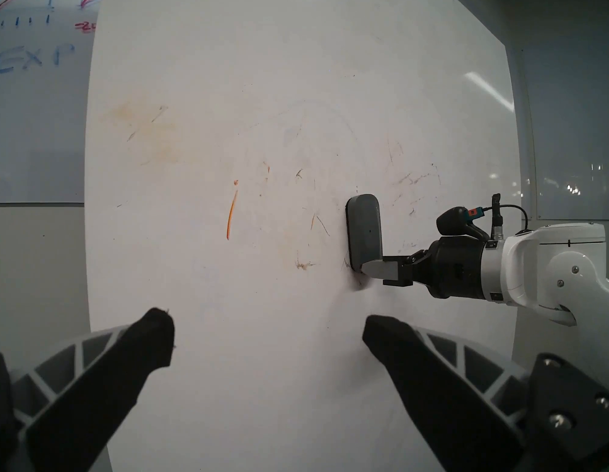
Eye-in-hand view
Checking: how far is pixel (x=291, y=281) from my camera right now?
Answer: Approx. 41.1 cm.
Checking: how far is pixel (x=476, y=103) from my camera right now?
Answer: Approx. 75.8 cm.
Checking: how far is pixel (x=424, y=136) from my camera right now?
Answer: Approx. 60.1 cm.
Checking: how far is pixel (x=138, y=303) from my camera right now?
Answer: Approx. 28.8 cm.
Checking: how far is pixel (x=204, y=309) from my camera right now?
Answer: Approx. 33.5 cm.
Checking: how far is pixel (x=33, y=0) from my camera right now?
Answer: Approx. 36.8 cm.
